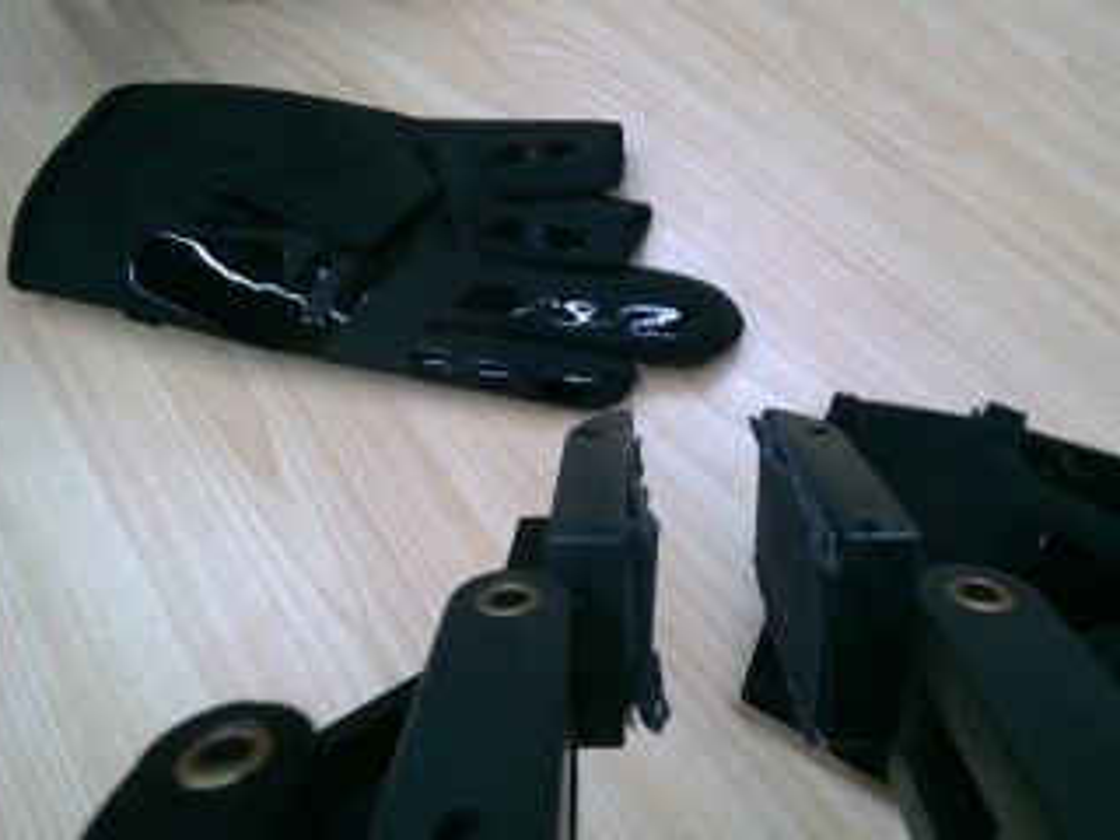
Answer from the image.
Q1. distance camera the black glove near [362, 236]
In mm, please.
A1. 226

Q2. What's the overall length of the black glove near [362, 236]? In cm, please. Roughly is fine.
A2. 20

